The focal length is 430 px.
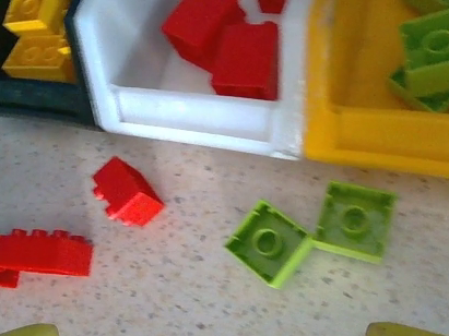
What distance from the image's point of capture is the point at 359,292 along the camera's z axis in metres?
0.209

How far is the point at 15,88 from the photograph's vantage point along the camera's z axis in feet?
0.903

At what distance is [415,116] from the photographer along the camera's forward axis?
0.601ft

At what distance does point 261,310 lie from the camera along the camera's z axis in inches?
8.64

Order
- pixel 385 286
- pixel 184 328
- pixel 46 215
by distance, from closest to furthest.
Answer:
pixel 385 286, pixel 184 328, pixel 46 215

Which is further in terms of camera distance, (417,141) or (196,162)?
(196,162)

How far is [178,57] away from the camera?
28.9 cm

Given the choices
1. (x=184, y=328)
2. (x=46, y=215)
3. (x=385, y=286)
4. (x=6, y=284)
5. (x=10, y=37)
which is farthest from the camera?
(x=10, y=37)

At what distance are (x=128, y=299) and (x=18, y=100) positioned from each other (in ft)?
0.492

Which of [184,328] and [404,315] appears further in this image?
[184,328]

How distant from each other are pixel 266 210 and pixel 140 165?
0.096 metres

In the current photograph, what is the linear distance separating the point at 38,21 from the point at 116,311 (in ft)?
0.649

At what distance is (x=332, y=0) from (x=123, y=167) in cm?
13.6

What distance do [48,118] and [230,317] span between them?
169 mm

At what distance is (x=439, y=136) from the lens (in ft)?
0.596

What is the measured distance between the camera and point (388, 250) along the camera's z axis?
0.211 m

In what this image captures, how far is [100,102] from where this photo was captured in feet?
0.796

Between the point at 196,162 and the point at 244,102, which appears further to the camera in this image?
the point at 196,162

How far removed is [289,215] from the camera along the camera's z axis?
0.232m

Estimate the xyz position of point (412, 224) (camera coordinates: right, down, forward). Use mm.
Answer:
(92, 28, 212)

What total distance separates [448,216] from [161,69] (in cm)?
18.9

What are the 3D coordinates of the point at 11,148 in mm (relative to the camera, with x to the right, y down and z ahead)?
(-161, -15, 315)

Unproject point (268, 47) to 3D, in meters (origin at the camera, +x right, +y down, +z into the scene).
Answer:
(0.023, -0.064, 0.232)
